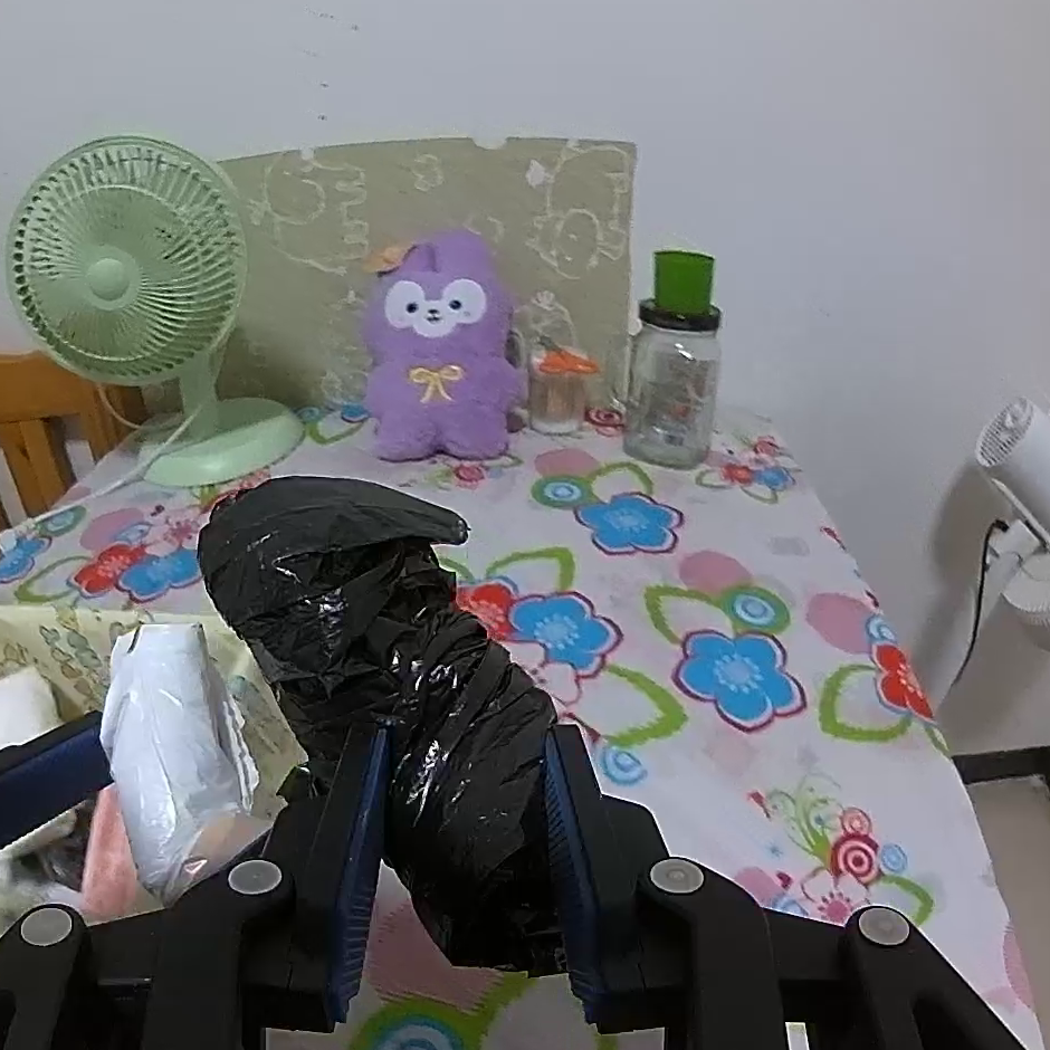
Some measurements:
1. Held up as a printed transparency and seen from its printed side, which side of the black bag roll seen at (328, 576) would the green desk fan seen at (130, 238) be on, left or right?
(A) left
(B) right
A
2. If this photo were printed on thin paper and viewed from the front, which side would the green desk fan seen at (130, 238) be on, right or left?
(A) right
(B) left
B
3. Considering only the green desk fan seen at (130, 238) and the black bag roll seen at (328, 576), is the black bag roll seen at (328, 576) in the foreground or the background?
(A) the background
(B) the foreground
B
